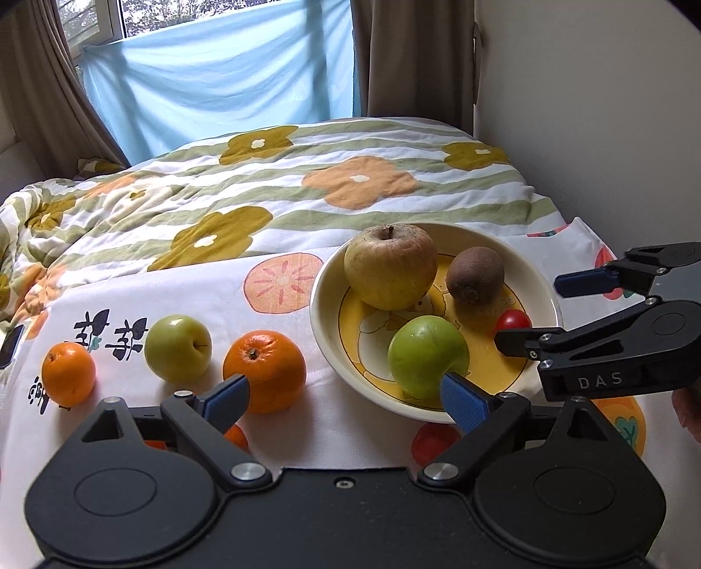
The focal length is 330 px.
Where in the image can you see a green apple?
[427, 357]

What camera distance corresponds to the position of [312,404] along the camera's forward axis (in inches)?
8.76

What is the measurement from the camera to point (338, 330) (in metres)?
0.252

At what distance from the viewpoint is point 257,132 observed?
1051 mm

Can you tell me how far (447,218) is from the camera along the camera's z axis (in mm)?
664

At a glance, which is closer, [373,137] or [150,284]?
[150,284]

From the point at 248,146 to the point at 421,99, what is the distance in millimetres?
774

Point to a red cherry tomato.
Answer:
[512,320]

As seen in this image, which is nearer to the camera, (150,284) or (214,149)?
(150,284)

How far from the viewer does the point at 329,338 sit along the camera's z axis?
228mm

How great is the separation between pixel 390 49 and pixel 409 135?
1.484ft

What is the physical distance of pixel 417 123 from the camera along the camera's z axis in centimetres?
108.2

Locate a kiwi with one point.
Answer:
[475, 273]

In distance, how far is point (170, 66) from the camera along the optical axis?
40.00 inches

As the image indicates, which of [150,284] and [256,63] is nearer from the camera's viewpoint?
[150,284]

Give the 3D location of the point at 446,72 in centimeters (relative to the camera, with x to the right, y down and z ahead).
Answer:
(43.3, -98.6, 108.6)

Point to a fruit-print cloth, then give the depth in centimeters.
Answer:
[175, 298], 30.2 centimeters

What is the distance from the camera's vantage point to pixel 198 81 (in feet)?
3.632

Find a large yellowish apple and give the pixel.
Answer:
[391, 266]

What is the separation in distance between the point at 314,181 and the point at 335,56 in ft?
2.857

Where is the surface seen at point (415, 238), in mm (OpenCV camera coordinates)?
(51, -47, 230)

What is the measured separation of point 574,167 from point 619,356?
3.089 ft
